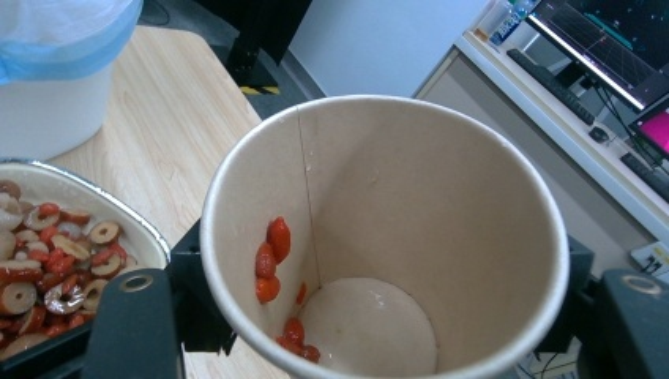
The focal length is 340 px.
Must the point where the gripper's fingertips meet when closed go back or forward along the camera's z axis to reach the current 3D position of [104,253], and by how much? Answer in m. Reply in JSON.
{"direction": "forward", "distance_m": 0.100}

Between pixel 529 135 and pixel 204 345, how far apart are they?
1.351 m

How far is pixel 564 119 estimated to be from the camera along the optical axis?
1.141 metres

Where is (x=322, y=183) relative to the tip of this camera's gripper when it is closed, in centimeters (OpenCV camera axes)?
(-1.3, -0.8, 0.6)

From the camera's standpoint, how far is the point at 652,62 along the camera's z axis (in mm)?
1255

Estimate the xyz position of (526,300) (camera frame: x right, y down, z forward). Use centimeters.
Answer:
(3.9, 2.3, 6.9)

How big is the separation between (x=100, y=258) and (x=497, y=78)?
131.5 cm

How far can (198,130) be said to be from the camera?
483 millimetres

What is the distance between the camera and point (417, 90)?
1443 millimetres

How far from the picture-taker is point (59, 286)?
0.186 m

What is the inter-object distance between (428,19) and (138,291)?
1.508m

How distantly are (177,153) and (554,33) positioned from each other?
162.6cm

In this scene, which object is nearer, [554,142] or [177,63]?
[177,63]

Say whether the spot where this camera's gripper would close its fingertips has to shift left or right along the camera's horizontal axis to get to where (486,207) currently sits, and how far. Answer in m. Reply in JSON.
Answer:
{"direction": "right", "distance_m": 0.032}

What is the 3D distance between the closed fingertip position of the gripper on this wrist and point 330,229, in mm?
28

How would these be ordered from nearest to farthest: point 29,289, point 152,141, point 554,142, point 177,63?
point 29,289, point 152,141, point 177,63, point 554,142

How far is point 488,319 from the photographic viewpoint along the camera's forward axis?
0.277 feet

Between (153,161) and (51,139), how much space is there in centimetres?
10.3

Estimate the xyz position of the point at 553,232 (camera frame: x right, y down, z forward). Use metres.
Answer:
(0.045, 0.009, 0.069)

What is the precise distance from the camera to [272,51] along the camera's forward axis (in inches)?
62.23

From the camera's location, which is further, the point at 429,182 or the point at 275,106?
the point at 275,106

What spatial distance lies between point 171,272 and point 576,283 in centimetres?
8.5

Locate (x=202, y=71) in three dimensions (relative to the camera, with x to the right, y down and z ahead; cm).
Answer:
(-21.8, -19.6, 56.9)

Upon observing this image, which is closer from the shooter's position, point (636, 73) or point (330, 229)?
point (330, 229)

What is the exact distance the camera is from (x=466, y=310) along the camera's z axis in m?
0.099

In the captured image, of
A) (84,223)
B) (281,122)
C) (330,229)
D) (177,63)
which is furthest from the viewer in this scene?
(177,63)

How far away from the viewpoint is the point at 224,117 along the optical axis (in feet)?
1.726
